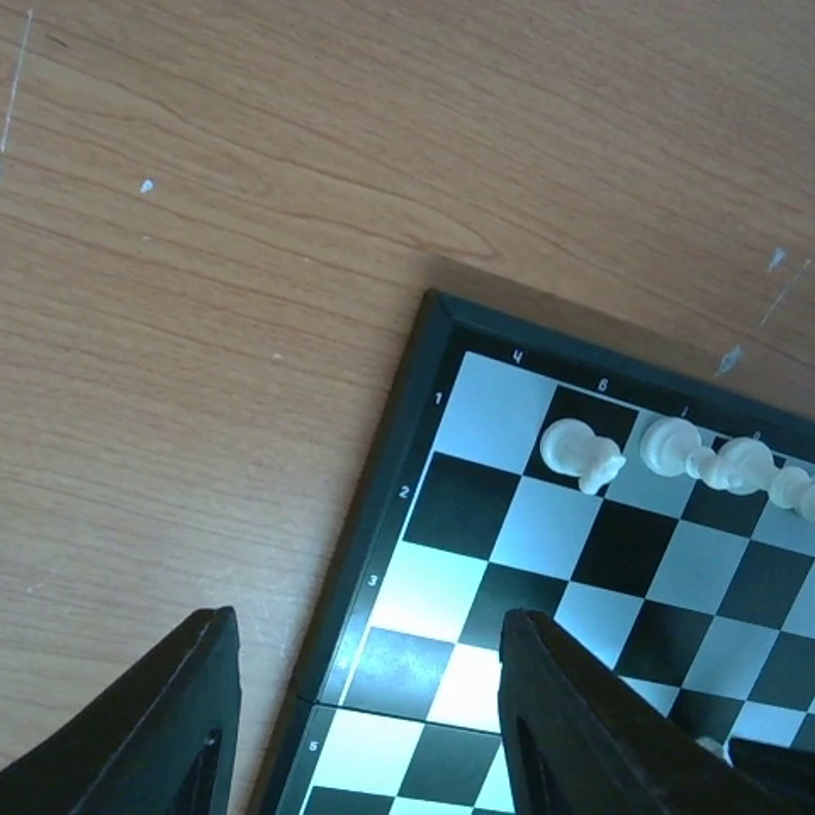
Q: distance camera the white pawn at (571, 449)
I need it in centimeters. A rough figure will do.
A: I'd say 20 cm.
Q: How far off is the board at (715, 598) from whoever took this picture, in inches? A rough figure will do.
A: Depth: 10 in.
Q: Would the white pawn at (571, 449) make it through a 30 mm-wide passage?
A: Yes
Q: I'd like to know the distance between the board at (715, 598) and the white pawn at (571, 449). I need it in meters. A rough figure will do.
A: Just about 0.09 m.
